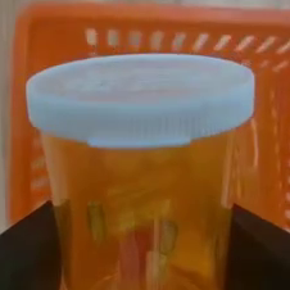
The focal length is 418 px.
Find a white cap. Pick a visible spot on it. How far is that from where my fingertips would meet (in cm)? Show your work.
Where the fingertips would meet: pixel (139, 216), depth ≈ 10.9 cm
White cap: pixel (138, 98), depth ≈ 6.9 cm
Forward = object depth − fingertip depth = 6.9 − 10.9 = -4.0 cm
Right of the fingertips ≈ -0.4 cm
Down from the fingertips ≈ -2.6 cm
Distance = √(forward² + right² + down²) = √((-4.0)² + (-0.4)² + (-2.6)²) = 4.8 cm
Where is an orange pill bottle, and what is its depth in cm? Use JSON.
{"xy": [142, 220], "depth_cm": 7.8}
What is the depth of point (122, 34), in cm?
12.6
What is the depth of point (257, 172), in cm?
17.1
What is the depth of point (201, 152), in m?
0.074
